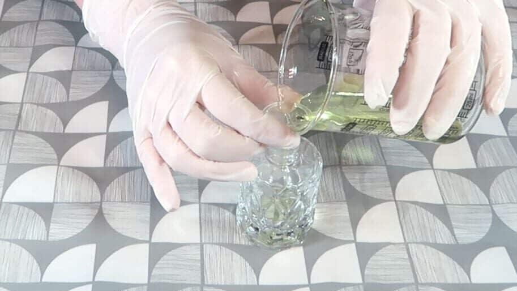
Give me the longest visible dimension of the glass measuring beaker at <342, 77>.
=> Around 0.118 meters.
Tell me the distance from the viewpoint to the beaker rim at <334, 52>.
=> Around 0.576 meters.
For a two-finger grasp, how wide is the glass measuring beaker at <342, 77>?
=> Around 0.081 meters.
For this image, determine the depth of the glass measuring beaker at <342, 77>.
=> Around 0.594 meters.
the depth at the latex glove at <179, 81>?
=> Around 0.644 meters.
